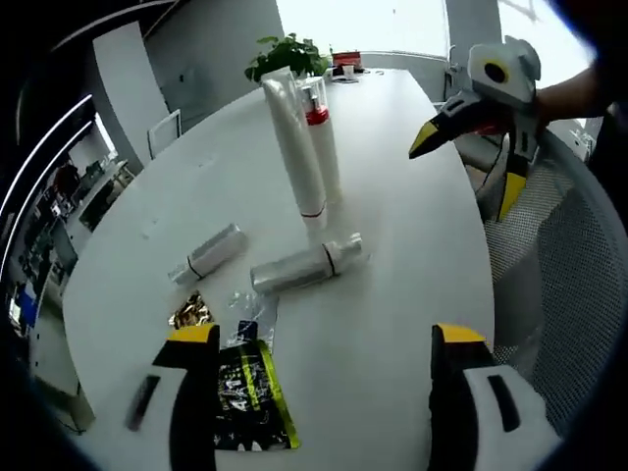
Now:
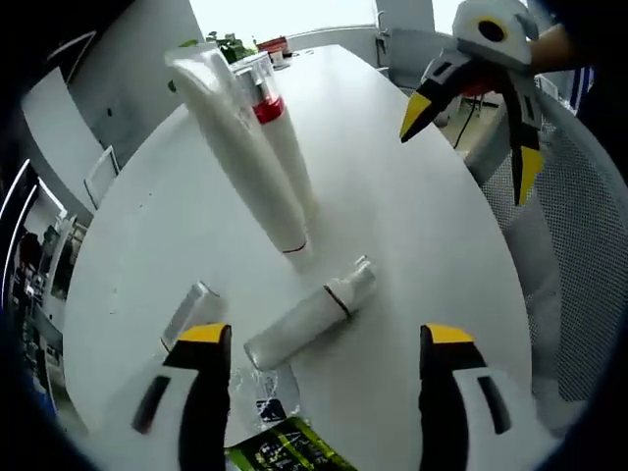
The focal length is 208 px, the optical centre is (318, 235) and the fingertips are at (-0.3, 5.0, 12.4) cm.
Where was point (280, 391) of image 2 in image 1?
[262, 316]
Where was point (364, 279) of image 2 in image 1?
[353, 249]
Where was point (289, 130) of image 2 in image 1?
[329, 135]
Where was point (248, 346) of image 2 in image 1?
[254, 271]
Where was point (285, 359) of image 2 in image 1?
[276, 291]
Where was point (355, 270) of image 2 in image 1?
[349, 241]
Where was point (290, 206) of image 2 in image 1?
[317, 186]
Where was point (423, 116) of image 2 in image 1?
[430, 141]
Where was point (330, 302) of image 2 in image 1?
[323, 257]
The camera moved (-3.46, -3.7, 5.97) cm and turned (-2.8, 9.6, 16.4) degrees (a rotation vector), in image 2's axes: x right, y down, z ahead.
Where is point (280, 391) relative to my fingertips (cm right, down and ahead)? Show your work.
Match in image 1: (262, 316)
Lens distortion: too large to triangulate
Depth ≈ 13.6 cm
Right of the camera ≈ -3.2 cm
Down from the camera ≈ 13.1 cm
From the fingertips = (right, down, depth) - fingertips = (-3.2, 13.1, 13.6) - (-0.3, 5.0, 12.4) = (-2.9, 8.1, 1.2) cm
Would closing now pinch that exact spot? no
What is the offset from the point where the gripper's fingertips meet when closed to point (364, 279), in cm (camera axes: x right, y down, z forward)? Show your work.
Match in image 1: (353, 249)
Lens distortion: small
With the camera's turn undone = (353, 249) rotated by (2.8, -9.6, -16.4) degrees = (319, 233)
Shift in y = 233 - 279 = -46 px
Pixels from centre = 233 - 235 = -2 px
Depth = (focal length * move down - pixels from centre * move ahead) / shift = (208 * (-3.7) - (-2) * 5.97) / (-46) = (-769.6 - (-11.94)) / (-46) = -757.66 / (-46) = 16.5 cm
Right of the camera ≈ 3.8 cm
Down from the camera ≈ 3.6 cm
From the fingertips = (right, down, depth) - fingertips = (3.8, 3.6, 16.5) - (-0.3, 5.0, 12.4) = (4.1, -1.4, 4.1) cm
Would closing now pinch that exact spot? no
